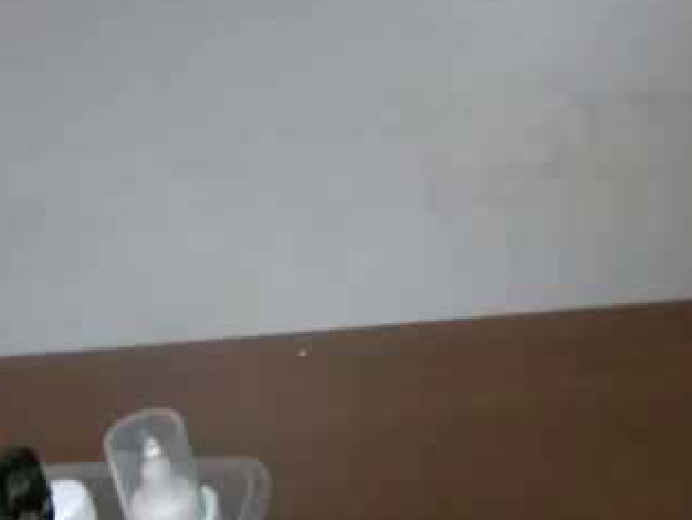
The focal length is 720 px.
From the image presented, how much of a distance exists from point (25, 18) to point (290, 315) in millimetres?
338

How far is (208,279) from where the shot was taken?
0.67 m

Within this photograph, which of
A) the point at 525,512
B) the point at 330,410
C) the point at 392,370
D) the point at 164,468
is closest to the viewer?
the point at 164,468

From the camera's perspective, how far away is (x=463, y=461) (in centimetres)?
47.0

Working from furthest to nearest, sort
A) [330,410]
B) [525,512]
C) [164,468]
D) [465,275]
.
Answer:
[465,275] → [330,410] → [525,512] → [164,468]

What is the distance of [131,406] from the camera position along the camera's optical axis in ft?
1.95

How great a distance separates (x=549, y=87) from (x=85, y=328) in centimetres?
47.9

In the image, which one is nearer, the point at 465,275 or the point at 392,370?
the point at 392,370

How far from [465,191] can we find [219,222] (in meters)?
0.22

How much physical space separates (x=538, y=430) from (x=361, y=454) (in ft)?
0.40

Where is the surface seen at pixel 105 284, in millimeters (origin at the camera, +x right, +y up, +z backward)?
(-222, -22, -682)

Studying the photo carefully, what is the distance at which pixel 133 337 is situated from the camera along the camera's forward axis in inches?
27.52

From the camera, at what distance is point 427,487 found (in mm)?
450

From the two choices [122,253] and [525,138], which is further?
[122,253]

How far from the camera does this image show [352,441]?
508mm

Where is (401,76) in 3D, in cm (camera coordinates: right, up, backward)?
(4.6, 15.1, -58.1)

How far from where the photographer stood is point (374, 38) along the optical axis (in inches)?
22.54

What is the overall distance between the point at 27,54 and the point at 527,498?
20.51 inches

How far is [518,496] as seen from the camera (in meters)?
0.43

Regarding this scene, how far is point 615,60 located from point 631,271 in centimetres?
18.7

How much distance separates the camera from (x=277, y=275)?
0.66 meters

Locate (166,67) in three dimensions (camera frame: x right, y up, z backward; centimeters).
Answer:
(-14.8, 16.1, -60.1)

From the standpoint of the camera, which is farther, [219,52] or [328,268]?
[328,268]
